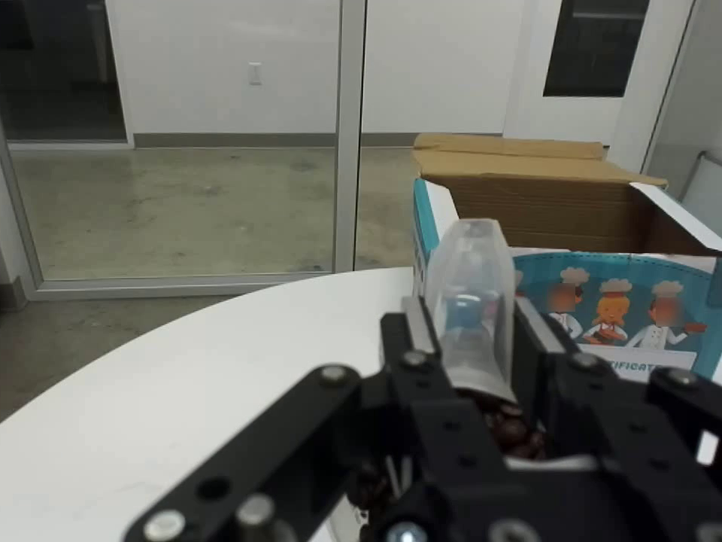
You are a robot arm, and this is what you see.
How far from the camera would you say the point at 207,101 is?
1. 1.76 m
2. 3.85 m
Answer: 1. 1.76 m
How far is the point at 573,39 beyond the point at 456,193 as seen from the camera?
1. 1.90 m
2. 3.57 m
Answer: 1. 1.90 m
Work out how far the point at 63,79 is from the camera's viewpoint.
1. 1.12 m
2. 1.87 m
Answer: 2. 1.87 m
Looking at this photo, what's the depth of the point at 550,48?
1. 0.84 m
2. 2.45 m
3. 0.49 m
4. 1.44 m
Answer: 2. 2.45 m
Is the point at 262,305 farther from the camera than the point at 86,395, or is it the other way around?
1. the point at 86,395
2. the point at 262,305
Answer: 2. the point at 262,305
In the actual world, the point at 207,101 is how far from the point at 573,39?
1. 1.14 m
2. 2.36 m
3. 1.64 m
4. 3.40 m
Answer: 3. 1.64 m
